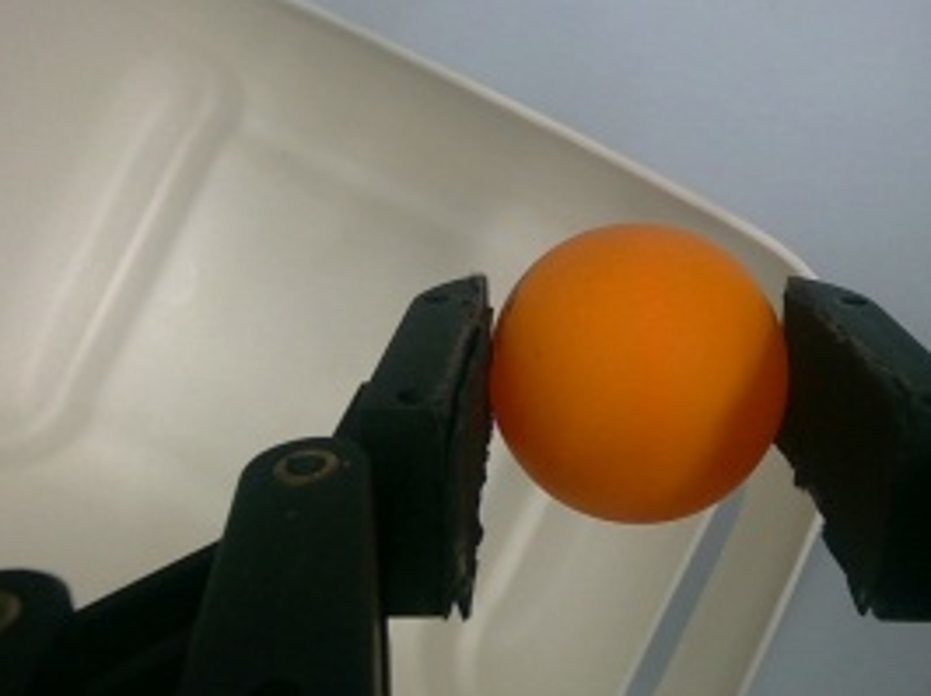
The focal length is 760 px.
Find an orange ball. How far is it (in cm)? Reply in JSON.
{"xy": [638, 351], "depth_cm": 8.0}
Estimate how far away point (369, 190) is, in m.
0.295
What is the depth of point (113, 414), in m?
0.296
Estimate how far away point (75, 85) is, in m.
0.305
